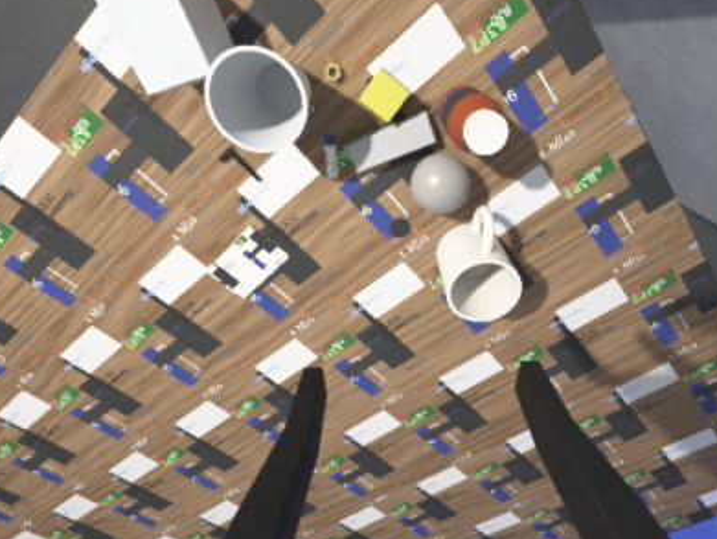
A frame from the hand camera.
Q1. Depth-wise, how much farther is the cup near column 258, row 98 than the bottle near column 473, row 120?
A1. Roughly 93mm.

Q2. Depth-wise, how much farther is the mug near column 480, row 282 than the block near column 392, row 142?
A2. Roughly 75mm.

Q3. Depth-wise, how much farther is the coin near column 399, row 227 than the ball near column 440, row 183?
A3. Roughly 83mm.

